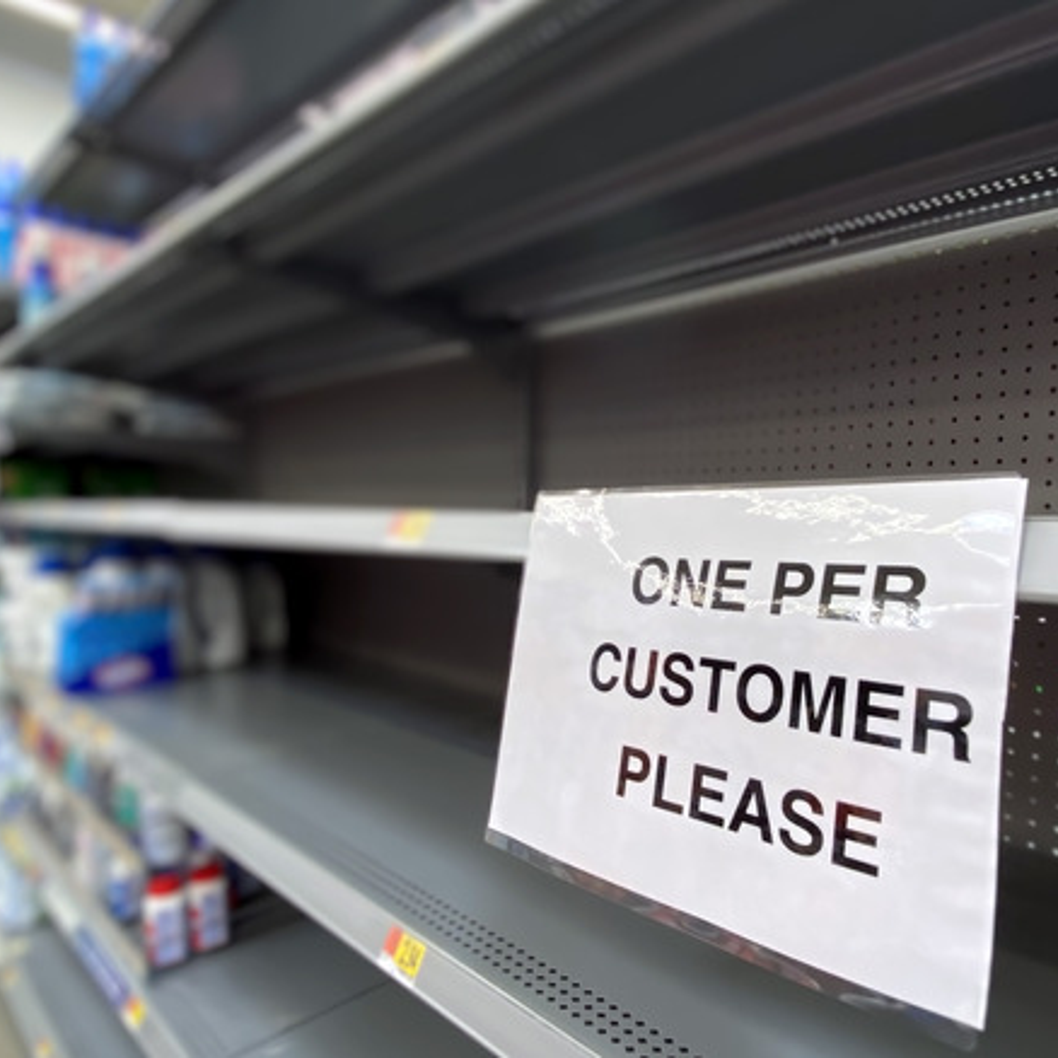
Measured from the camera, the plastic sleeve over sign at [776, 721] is 17.9 inches away.
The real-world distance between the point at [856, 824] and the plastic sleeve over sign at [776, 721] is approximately 2.5 inches.
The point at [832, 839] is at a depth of 17.1 inches.
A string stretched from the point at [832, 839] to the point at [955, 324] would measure 16.0 inches.
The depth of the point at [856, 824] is 16.9 inches.
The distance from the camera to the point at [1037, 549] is 15.8 inches.
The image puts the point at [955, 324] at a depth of 25.7 inches.
